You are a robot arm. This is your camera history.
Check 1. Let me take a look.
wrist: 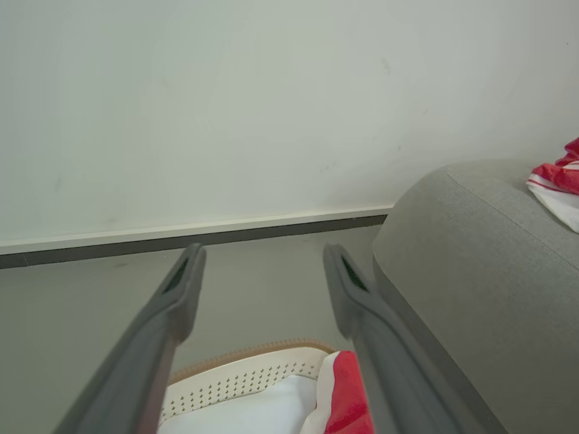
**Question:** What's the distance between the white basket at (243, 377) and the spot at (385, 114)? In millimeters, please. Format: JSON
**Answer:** {"value_mm": 622}

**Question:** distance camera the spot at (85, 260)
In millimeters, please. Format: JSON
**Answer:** {"value_mm": 615}

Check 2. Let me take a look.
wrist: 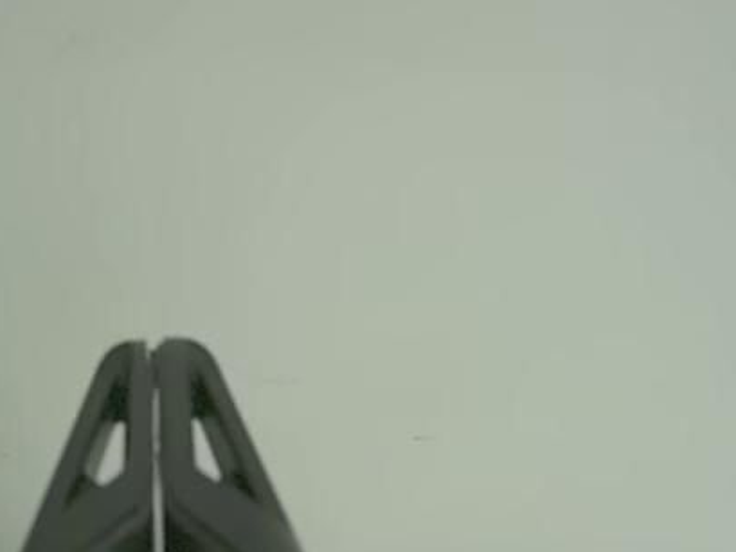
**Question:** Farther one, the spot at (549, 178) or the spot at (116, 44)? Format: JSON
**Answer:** {"value": "spot at (549, 178)"}

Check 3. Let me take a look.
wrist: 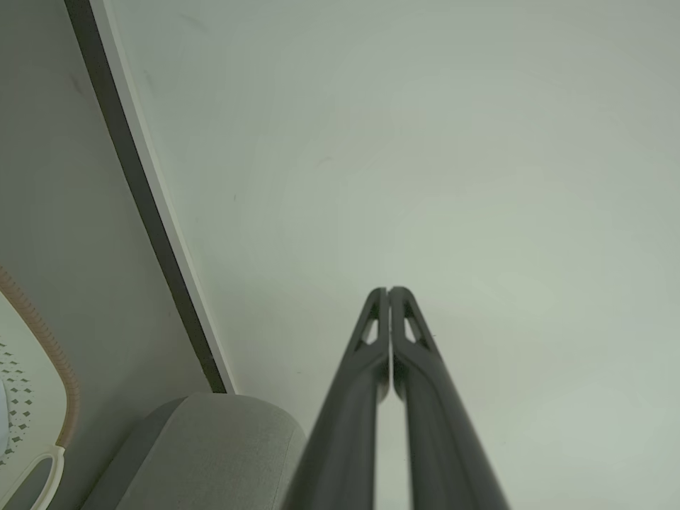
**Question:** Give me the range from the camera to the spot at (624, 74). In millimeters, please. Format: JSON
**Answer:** {"value_mm": 481}

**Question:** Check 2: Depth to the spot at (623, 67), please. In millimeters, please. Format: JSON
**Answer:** {"value_mm": 675}

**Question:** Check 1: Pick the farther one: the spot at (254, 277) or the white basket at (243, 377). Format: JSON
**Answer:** {"value": "spot at (254, 277)"}

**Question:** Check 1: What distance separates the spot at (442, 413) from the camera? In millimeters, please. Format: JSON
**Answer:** {"value_mm": 53}

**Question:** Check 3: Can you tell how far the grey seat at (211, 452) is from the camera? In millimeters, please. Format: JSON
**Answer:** {"value_mm": 598}

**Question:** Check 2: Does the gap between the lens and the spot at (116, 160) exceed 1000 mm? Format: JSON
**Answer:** {"value": false}

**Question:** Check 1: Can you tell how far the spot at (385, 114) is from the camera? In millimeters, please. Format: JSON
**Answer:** {"value_mm": 710}

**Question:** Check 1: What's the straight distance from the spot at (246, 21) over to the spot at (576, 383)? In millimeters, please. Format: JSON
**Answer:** {"value_mm": 667}

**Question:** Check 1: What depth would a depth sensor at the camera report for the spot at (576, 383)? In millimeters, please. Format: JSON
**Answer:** {"value_mm": 351}

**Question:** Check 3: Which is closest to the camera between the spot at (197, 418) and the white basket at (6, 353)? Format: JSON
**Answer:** {"value": "white basket at (6, 353)"}

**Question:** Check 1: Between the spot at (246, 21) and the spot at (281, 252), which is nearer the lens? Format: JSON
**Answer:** {"value": "spot at (246, 21)"}

